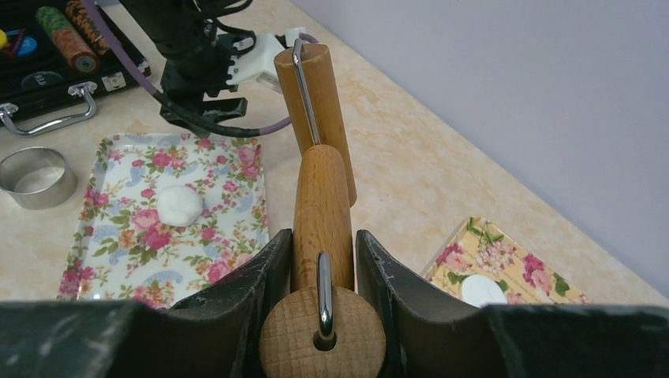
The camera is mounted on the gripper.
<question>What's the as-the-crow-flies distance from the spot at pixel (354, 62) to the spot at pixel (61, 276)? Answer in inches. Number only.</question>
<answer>23.7</answer>
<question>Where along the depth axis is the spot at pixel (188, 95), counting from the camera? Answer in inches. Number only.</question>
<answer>15.1</answer>
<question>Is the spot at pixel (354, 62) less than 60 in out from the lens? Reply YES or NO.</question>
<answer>YES</answer>
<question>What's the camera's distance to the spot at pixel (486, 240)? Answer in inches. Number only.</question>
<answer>19.9</answer>
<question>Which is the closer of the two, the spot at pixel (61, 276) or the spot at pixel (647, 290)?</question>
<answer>spot at pixel (61, 276)</answer>
